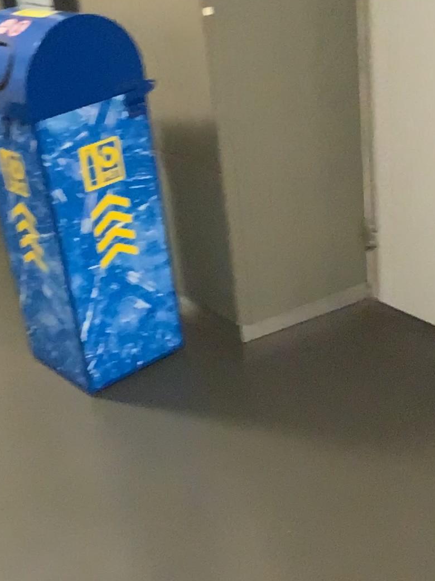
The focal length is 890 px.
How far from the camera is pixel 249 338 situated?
2.83 m

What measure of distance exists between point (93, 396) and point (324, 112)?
1088 mm

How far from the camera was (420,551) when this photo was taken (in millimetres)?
1960

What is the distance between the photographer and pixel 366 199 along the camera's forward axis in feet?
9.27

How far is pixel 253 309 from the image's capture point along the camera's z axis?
2810 millimetres

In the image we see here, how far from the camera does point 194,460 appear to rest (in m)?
2.35

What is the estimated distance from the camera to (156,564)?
2.01 meters

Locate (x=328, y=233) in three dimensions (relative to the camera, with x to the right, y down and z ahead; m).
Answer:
(0.35, -0.18, 2.82)

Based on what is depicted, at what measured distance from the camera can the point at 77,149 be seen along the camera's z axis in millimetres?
2393

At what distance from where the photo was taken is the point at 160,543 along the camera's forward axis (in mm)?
2067

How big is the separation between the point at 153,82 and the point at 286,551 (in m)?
1.43

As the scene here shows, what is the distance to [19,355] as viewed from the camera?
294cm

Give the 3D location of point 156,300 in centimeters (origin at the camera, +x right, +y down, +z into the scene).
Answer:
(-19, 3, 271)

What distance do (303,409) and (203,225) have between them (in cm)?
65

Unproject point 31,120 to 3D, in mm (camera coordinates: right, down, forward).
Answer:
(-488, -446, 2304)
